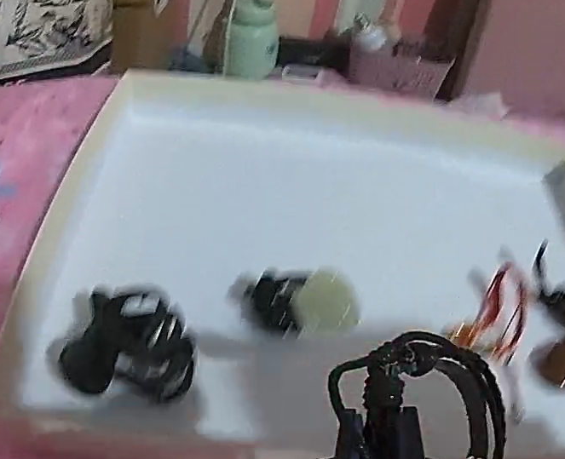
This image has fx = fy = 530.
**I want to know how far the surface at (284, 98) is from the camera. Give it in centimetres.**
I'd say 33.8 centimetres.

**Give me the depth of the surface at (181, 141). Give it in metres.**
0.333 metres.

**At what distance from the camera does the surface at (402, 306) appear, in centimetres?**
26.4 centimetres from the camera.

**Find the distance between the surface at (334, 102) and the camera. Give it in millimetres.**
It's roughly 339 millimetres from the lens.

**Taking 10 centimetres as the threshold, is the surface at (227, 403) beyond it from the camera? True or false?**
True

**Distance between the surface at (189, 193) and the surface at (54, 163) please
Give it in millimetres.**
About 93 millimetres.

